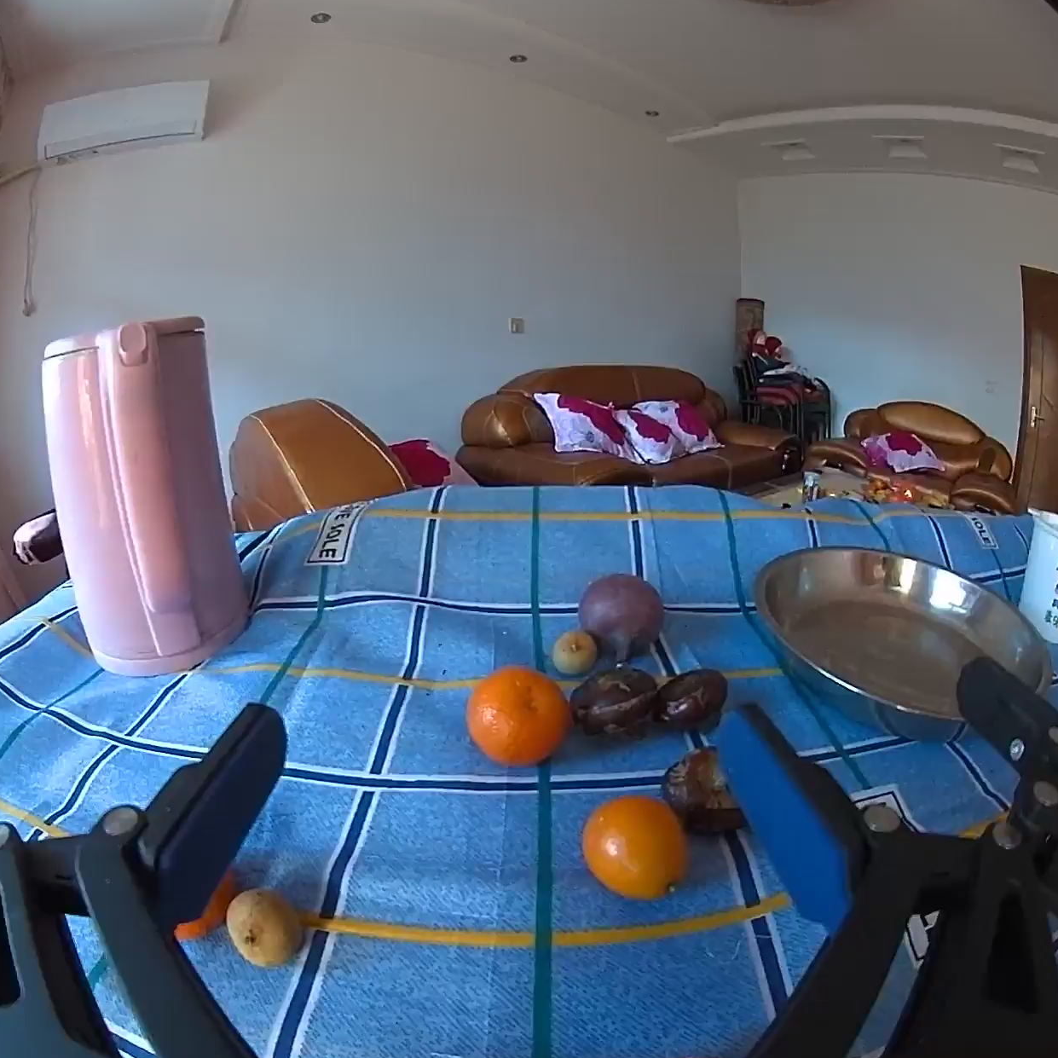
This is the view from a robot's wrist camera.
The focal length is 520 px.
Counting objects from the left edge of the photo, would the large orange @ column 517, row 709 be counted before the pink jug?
No
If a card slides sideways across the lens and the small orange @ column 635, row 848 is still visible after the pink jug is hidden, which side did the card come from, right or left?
Left
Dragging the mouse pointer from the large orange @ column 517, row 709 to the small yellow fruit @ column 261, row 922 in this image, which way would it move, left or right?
Left
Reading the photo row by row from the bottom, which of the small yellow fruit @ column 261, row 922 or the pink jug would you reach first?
The small yellow fruit
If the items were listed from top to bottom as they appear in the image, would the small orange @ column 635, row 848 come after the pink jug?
Yes
